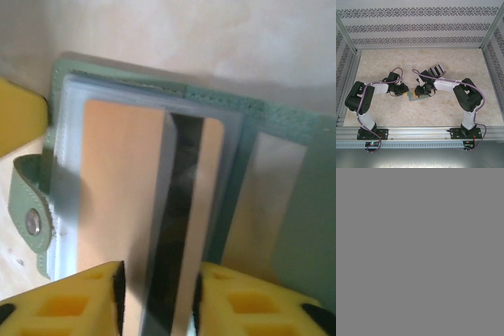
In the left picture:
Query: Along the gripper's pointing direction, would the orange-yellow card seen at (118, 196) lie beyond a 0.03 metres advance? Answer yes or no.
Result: no
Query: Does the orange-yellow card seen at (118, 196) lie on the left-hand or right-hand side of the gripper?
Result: left
